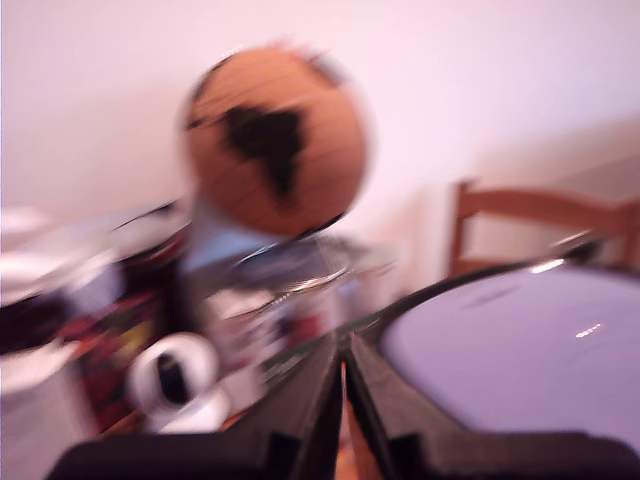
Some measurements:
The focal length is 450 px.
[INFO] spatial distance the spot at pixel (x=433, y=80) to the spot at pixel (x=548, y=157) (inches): 16
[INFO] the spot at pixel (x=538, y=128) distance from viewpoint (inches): 41
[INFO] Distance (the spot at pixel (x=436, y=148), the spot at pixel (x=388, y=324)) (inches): 25
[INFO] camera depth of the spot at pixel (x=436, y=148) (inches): 36
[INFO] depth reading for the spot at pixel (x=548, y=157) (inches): 43
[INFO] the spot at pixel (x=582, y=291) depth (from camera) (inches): 15
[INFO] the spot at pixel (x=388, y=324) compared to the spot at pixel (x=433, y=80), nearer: spot at pixel (x=388, y=324)
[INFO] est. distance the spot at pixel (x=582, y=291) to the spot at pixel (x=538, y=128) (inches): 31
